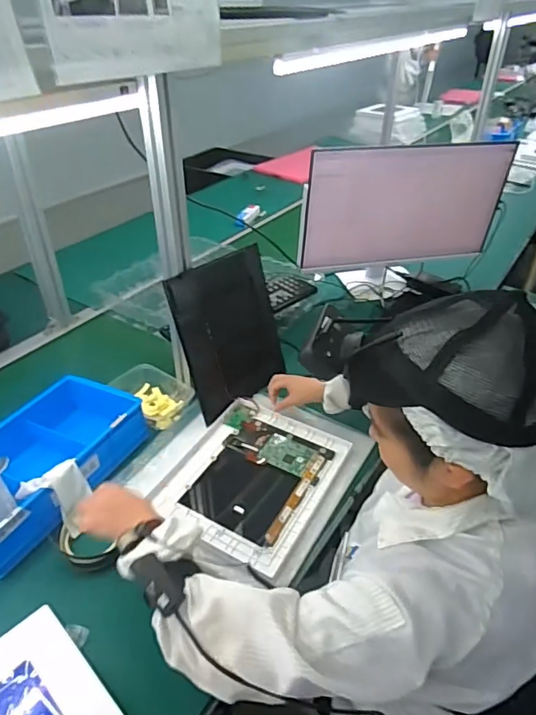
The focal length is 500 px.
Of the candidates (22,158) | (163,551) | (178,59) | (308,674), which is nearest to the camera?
(308,674)

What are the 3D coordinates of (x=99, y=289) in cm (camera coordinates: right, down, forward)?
(-44.2, -17.8, 131.0)

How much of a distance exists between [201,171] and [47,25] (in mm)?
2156

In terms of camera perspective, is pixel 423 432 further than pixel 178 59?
No

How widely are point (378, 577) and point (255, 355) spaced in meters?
0.571

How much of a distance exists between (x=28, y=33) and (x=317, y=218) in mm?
755

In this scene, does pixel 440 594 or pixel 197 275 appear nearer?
pixel 440 594

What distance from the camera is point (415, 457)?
532 millimetres

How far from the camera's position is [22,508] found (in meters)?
0.738

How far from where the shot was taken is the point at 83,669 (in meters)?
0.627

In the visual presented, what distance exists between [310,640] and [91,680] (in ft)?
0.967

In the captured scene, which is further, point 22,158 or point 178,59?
point 22,158

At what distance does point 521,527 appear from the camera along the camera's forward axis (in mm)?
529

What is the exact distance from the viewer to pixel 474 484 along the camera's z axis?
1.697 feet

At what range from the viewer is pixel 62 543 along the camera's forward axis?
0.772 meters

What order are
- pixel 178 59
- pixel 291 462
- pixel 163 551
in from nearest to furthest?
pixel 163 551, pixel 178 59, pixel 291 462

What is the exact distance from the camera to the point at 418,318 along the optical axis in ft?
1.712

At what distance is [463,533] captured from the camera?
0.546m

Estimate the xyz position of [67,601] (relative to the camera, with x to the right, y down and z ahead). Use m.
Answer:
(-0.280, 0.341, 0.701)

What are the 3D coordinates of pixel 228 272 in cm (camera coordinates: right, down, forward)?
(-7.4, -15.9, 93.7)

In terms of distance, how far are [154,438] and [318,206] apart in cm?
64.3

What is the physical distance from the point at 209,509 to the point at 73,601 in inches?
25.10

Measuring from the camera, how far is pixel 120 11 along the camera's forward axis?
609mm
